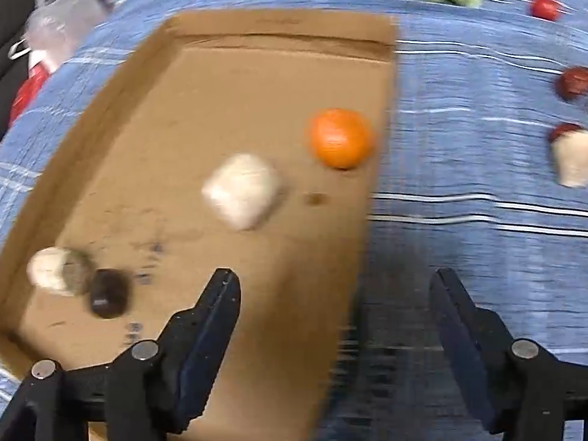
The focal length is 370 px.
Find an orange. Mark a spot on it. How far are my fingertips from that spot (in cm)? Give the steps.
Where the fingertips would meet: at (335, 273), depth ≈ 13.1 cm
Orange: at (340, 138), depth ≈ 20.3 cm
Forward = object depth - fingertip depth = 20.3 - 13.1 = 7.2 cm
Right of the fingertips ≈ 0.3 cm
Down from the fingertips ≈ -5.6 cm
Total distance = √(forward² + right² + down²) = √(7.2² + 0.3² + (-5.6)²) = 9.1 cm
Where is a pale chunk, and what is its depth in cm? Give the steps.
Location: (241, 191)
Edges: (217, 216), (270, 163)
Size in pixels = √((270 - 217)² + (216 - 163)²) = 75 px
Physical size ≈ 3.9 cm
Distance = focal length × physical size / size in pixels = 370 × 3.9 / 75 = 19.2 cm
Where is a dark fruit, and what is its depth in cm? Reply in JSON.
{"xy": [108, 293], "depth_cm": 16.1}
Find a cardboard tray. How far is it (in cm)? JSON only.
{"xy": [240, 23], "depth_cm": 28.7}
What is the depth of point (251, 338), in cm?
16.6
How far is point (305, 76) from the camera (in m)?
0.277
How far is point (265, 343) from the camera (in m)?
0.165
